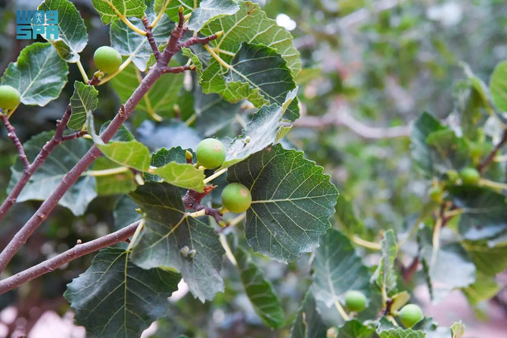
What is the length of the large green leaf at (177,239) at its widest or tallest, whichever is longer, in centimetres?
Answer: ~7.2 cm.
From this vantage point, how far off is the background leaf at (259,290), in centimetres?
Answer: ~52.6 cm.
Would the unripe fig at (210,153) go between two walls 0.7 cm apart?
Answer: No.
